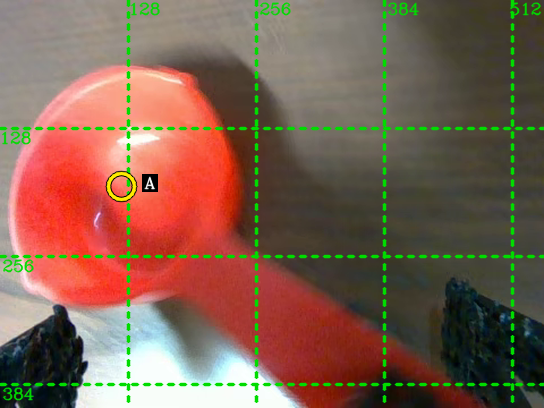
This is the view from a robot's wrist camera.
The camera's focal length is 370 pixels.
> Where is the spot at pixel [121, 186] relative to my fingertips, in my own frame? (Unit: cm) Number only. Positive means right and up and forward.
[-4.3, 2.4, 4.3]
